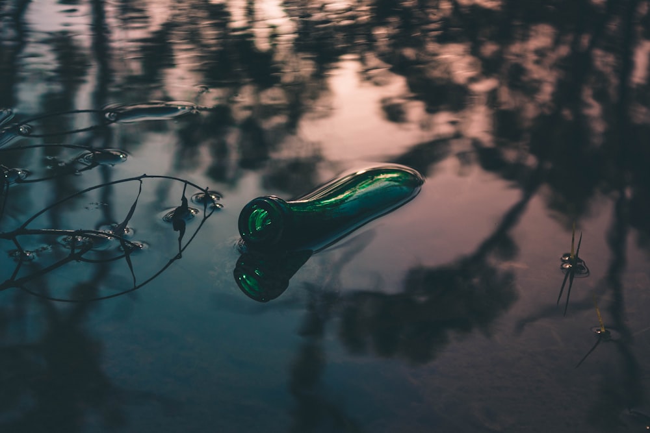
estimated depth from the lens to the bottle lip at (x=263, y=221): 53.2cm.
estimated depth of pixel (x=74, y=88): 71.0cm.
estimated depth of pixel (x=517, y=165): 59.8cm.
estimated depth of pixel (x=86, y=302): 49.1cm.
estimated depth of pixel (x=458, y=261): 51.6cm.
